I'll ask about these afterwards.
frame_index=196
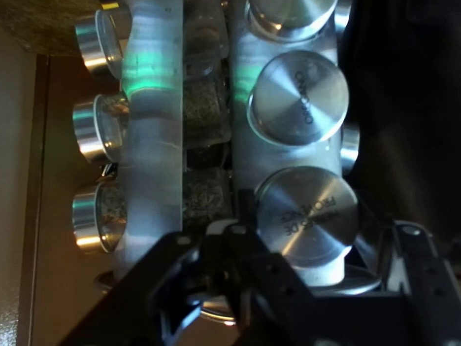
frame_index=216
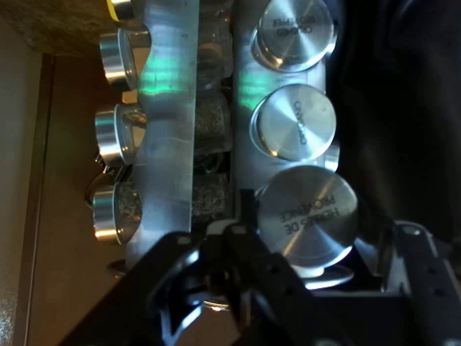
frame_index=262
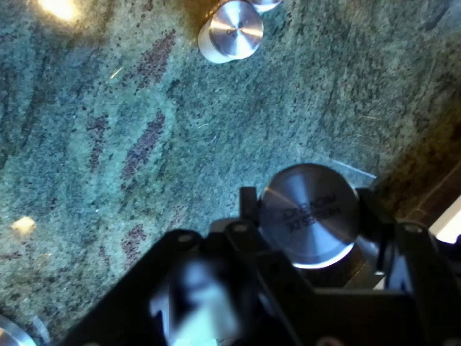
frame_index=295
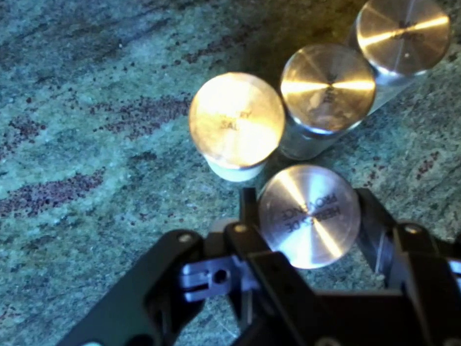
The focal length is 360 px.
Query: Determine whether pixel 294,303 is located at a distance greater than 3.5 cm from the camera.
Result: Yes
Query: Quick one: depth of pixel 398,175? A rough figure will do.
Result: Around 25 cm
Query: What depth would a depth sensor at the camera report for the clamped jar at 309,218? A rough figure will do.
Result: Around 14 cm
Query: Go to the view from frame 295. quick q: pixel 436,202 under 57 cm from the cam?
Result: Yes
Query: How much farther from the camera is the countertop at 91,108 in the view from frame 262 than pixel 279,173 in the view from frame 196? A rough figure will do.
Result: 21 cm
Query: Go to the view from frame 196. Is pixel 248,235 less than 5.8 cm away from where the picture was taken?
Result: No
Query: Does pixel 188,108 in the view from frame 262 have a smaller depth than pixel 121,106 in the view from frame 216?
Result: No
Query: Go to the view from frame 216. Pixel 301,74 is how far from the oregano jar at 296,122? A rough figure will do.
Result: Around 4 cm
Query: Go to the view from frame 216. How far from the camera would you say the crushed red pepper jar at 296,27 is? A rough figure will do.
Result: Around 22 cm
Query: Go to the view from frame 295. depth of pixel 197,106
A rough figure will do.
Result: Around 17 cm
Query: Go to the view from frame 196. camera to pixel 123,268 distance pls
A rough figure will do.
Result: Around 19 cm
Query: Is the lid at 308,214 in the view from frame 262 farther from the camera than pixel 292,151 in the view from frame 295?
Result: No
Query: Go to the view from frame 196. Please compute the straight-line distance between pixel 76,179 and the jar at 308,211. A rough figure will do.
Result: Around 56 cm
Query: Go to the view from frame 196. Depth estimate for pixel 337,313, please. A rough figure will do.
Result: Around 9 cm
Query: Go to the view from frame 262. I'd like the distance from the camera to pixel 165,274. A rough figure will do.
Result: Around 10 cm
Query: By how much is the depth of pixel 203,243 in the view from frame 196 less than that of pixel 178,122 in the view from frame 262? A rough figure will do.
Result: 27 cm
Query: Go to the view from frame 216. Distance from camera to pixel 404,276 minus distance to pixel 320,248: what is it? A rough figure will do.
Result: Around -6 cm
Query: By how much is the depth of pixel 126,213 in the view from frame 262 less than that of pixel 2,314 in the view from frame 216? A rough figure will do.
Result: 22 cm
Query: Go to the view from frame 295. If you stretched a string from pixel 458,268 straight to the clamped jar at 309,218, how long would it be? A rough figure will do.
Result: Around 5 cm
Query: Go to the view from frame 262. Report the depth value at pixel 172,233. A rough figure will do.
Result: Around 12 cm
